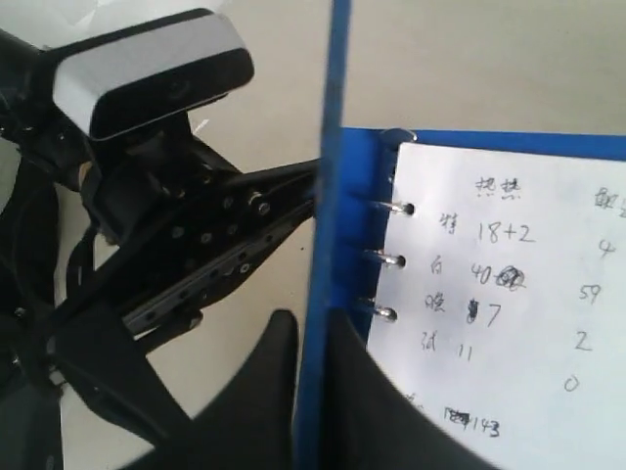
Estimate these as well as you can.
> Give me the depth of the surface at x=98, y=434. [m] Tell me briefly.
About 0.383 m.
> Give me the depth of the surface at x=371, y=45. [m] Tell me briefly.
About 0.488 m.
> Give me the depth of the surface at x=159, y=197. [m] Tell me briefly.
About 0.179 m.
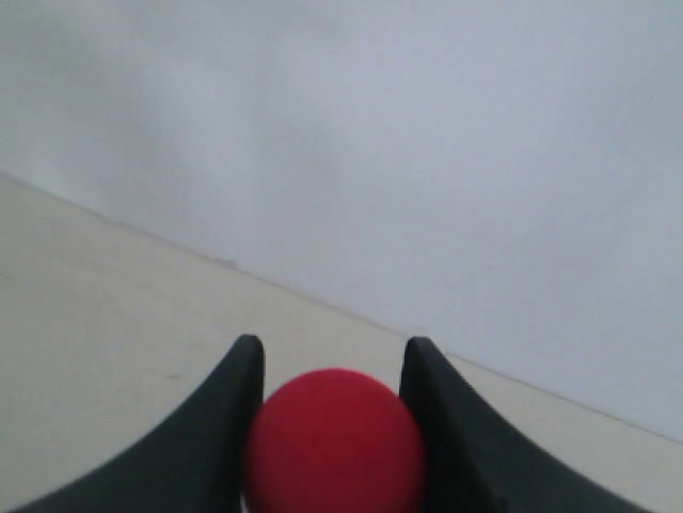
> Give me the depth of the red cap @ x=334, y=440. [m] Tell me briefly.
About 0.085 m.
> Give me the depth of the surface at x=47, y=297. [m] Tell me briefly.
About 0.455 m.
> Give me the depth of the surface at x=231, y=105. [m] Tell me briefly.
About 0.387 m.
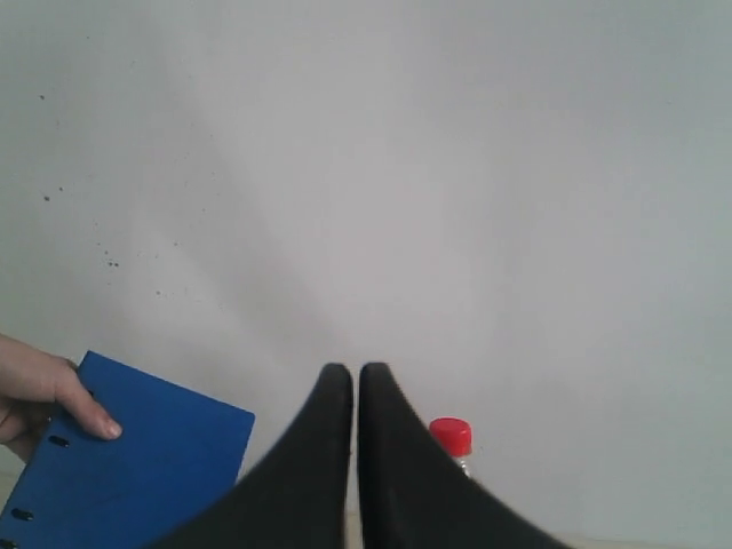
> Give me the depth of the surface at x=710, y=217. [m] Tell me briefly.
About 0.571 m.
> Give me the depth of the surface at x=355, y=251. [m] Tell me briefly.
About 0.648 m.
> Give me the depth of the surface at x=556, y=184. [m] Tell me briefly.
About 0.597 m.
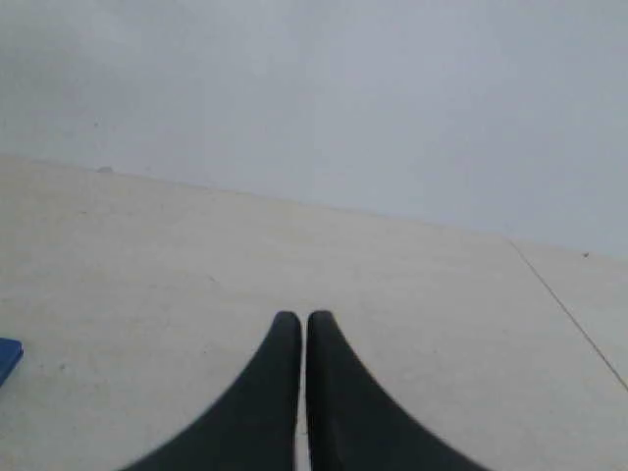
> Give me the depth of the surface at x=277, y=377. [m] Tell me briefly.
About 0.085 m.
> Give me the depth of the surface at x=330, y=139. [m] Tell me briefly.
About 0.645 m.
> Give me the depth of the surface at x=95, y=215. [m] Tell me briefly.
About 0.567 m.
